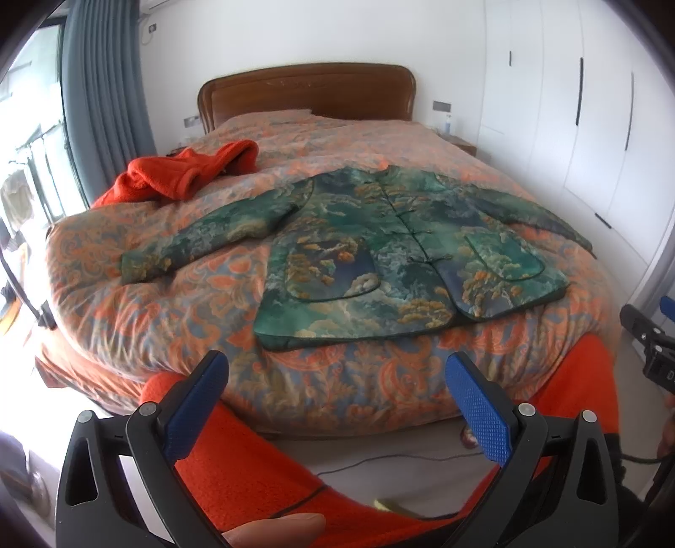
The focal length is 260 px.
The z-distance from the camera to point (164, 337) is 296 millimetres.
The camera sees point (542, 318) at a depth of 322 millimetres.
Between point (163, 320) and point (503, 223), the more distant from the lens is point (503, 223).
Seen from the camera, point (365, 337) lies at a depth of 305 millimetres.
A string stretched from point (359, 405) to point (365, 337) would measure 89 millimetres.
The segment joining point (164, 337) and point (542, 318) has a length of 576 millimetres.
